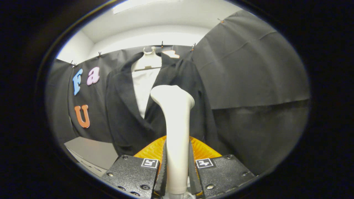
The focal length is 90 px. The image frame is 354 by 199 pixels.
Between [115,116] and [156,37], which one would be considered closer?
[115,116]

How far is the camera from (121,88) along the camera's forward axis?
0.227m

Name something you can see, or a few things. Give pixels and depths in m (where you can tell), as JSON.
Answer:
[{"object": "white hanger", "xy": [147, 62]}, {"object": "black jacket", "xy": [192, 83]}, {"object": "garment steamer", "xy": [176, 132], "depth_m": 0.113}]

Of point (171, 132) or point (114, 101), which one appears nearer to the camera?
point (171, 132)

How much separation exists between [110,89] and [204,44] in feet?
2.607

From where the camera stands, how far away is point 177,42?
0.766m

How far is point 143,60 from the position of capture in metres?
0.273

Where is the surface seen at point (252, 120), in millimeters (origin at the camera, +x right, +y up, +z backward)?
(373, -117, -329)

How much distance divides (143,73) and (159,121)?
6.92 inches

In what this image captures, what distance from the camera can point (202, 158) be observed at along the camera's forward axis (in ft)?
0.247

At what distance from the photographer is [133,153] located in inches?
8.14

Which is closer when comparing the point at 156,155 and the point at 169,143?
the point at 156,155

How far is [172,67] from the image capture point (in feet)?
0.918

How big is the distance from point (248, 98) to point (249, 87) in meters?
0.062

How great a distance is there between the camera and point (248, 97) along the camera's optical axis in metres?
0.351

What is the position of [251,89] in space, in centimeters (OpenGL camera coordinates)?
(35.4, 6.4, -32.9)

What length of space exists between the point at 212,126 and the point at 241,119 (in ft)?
0.942

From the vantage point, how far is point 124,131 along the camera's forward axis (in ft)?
0.702
